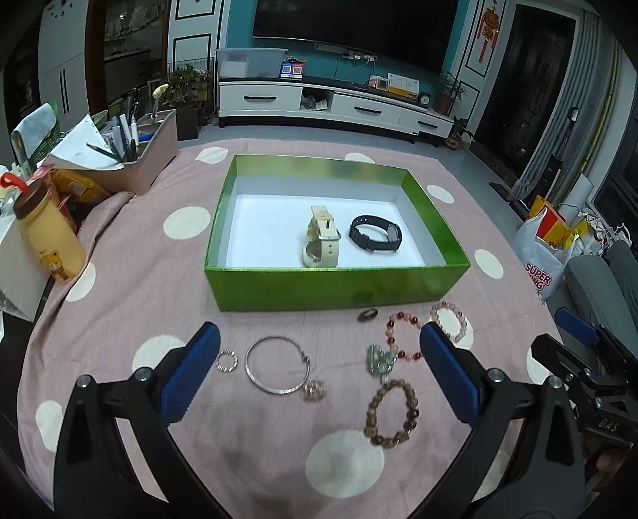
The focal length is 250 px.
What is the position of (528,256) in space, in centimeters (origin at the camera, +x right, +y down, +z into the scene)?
(89.4, 1.3, 76.3)

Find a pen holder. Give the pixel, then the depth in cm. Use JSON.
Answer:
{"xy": [148, 160], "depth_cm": 32.5}

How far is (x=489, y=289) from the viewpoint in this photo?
32.4cm

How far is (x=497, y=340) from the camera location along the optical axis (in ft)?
0.852

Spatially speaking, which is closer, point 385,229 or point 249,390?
point 249,390

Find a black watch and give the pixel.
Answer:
[375,234]

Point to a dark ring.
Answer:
(367, 315)

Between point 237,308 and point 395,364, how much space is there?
0.174 metres

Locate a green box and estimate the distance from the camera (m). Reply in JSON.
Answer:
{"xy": [339, 288], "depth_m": 0.229}

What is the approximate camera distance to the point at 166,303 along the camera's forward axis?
0.228 m

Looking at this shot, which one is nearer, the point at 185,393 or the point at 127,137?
the point at 185,393

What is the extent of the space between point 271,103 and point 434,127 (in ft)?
4.745

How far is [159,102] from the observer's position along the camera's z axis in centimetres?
128.1

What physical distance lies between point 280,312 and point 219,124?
5.941 feet

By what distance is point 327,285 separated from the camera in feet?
0.727

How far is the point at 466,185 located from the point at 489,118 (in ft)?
4.449

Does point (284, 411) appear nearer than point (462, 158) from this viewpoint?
Yes

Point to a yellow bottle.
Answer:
[52, 236]

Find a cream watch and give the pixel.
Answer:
(321,244)

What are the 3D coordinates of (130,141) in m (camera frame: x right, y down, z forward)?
(-0.323, -0.192, 0.294)

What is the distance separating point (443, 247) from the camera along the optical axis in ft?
0.953

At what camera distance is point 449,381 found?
0.073 m

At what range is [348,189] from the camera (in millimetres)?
388
